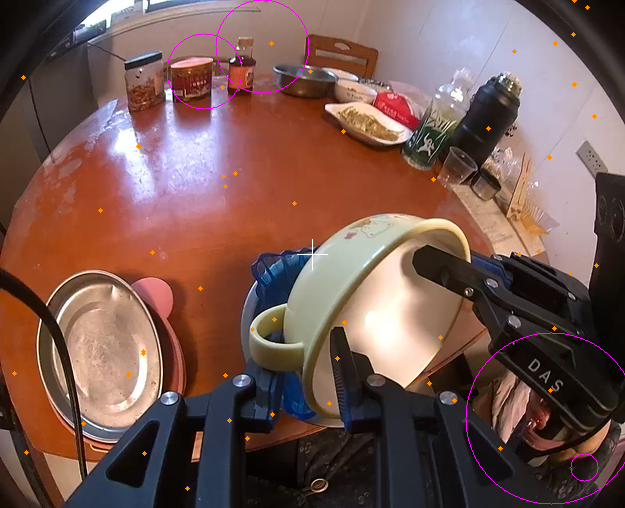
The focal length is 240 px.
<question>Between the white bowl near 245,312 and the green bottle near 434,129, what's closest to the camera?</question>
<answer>The white bowl is in front.</answer>
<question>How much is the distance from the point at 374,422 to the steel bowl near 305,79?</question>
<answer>The distance is about 59.9 cm.</answer>
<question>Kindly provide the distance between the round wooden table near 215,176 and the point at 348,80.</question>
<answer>That's roughly 48.7 cm.</answer>
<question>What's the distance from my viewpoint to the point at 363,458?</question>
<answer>It's roughly 27.7 cm from the lens.</answer>
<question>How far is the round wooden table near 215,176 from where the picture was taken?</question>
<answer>Close to 28.4 cm.</answer>
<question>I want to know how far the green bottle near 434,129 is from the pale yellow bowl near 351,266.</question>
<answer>Somewhere around 40.8 cm.</answer>
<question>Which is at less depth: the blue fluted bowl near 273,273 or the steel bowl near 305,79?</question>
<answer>Going with the blue fluted bowl.</answer>
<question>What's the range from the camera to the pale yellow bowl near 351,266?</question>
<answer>8.1 cm.</answer>
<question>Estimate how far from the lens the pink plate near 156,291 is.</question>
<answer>16.7 cm.</answer>
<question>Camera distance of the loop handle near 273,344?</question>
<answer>8.1 cm, roughly.</answer>
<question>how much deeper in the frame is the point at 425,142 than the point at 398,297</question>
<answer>Something like 20.7 cm.</answer>
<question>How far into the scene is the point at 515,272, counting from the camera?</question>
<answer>About 10.9 cm from the camera.</answer>
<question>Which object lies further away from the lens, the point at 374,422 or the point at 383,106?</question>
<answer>It's the point at 383,106.</answer>
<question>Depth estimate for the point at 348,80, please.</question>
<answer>Close to 48.0 cm.</answer>
